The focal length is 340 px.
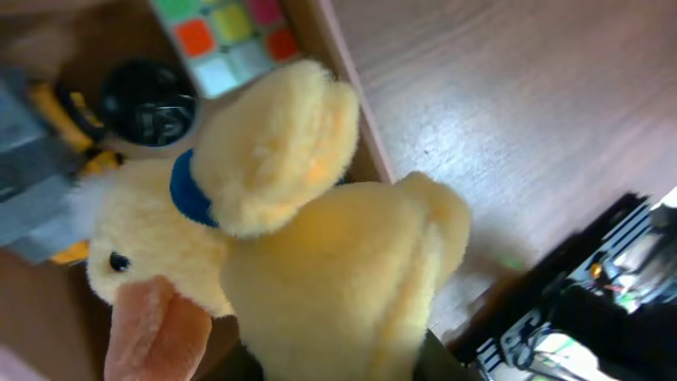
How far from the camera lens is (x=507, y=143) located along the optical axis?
1.161 ft

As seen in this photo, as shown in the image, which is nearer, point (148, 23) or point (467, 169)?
point (148, 23)

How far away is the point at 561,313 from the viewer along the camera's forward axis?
418mm

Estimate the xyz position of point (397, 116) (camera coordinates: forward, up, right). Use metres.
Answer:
(0.292, 0.063, 0.048)

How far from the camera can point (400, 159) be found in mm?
304

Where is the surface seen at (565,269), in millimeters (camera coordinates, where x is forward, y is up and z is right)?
(435, -99, 288)

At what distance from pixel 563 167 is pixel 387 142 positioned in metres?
0.25

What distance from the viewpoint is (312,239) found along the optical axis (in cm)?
6.9

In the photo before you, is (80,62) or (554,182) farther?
(554,182)

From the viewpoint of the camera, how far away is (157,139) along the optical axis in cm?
19.9

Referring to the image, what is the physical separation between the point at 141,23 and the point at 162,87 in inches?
1.74

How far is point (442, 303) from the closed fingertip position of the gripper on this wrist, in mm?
319

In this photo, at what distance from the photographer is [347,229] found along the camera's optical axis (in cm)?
7.0

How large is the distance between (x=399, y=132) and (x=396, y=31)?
3.18 inches

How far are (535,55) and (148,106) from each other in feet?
1.14

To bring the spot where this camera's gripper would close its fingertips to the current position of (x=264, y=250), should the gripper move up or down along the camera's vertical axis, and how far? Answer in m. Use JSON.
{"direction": "up", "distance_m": 0.022}

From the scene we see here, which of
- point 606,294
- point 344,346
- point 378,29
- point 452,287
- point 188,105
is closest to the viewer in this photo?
point 344,346

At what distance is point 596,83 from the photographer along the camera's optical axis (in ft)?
1.27

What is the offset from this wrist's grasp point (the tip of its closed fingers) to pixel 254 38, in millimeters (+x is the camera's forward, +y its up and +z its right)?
(81, 112, -43)

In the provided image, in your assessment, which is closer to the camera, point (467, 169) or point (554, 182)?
point (467, 169)

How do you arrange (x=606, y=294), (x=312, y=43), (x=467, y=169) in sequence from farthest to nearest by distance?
(x=606, y=294) > (x=467, y=169) > (x=312, y=43)

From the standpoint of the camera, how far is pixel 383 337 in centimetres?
6.4

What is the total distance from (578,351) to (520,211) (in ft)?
0.91

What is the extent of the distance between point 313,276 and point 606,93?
480mm

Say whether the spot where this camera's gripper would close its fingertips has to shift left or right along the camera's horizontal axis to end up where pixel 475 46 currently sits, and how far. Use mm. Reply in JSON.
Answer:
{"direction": "right", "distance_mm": 122}

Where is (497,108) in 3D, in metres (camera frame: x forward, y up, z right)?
(0.335, 0.081, 0.155)

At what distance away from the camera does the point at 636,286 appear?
0.55 metres
